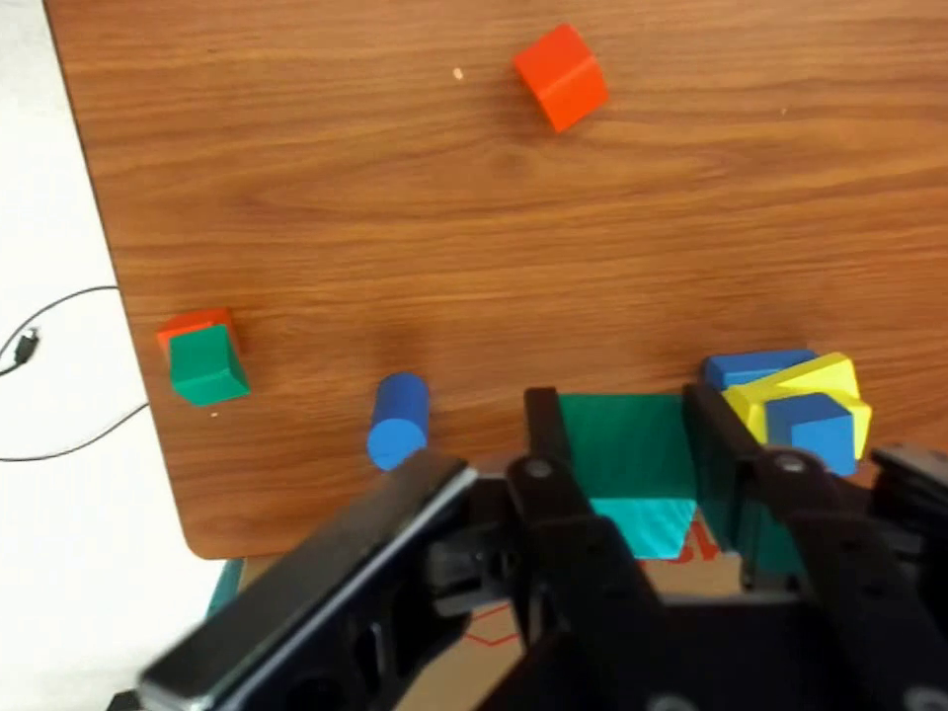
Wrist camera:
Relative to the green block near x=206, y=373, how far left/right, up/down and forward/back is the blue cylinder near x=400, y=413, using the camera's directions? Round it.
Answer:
0.09 m to the right, then 0.02 m down, then 0.01 m forward
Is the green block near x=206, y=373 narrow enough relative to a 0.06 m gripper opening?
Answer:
yep
